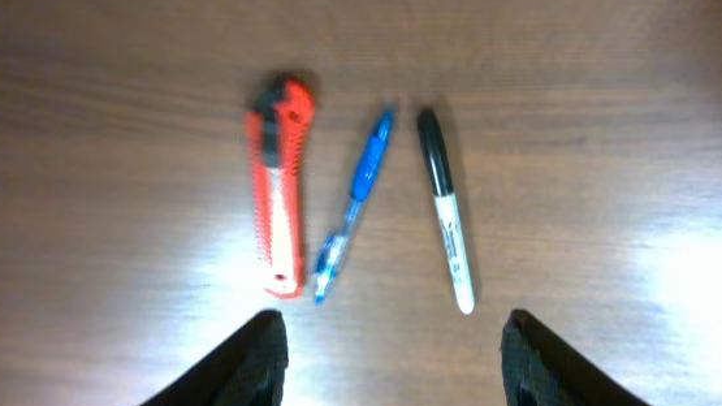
How far forward is the marker at (431, 138), measured from the fingertips along where the gripper points (mm)?
Answer:
152 mm
The marker at (431, 138) is on the left or the right of the end effector?
Answer:
right
